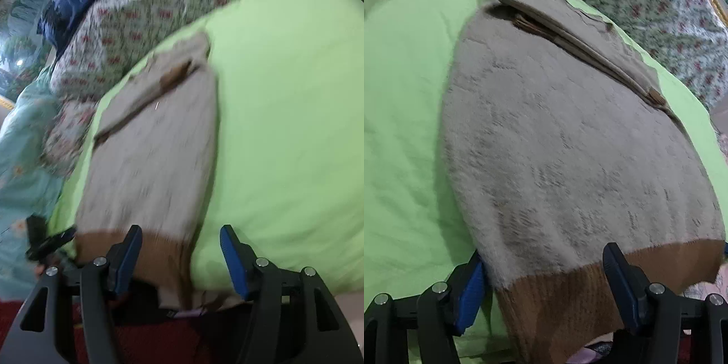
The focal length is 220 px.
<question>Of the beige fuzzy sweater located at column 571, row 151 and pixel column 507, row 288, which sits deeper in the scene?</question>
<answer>The beige fuzzy sweater located at column 571, row 151</answer>
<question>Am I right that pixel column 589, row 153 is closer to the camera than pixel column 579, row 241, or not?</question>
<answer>Nope</answer>
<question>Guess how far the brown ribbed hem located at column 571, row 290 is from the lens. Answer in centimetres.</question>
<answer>12.2 centimeters</answer>
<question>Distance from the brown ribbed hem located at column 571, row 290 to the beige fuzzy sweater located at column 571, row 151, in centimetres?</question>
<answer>10.6 centimeters</answer>
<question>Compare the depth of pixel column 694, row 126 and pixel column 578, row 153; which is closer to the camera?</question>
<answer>Pixel column 578, row 153</answer>
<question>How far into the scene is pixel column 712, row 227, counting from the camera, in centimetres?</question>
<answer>27.8 centimeters</answer>
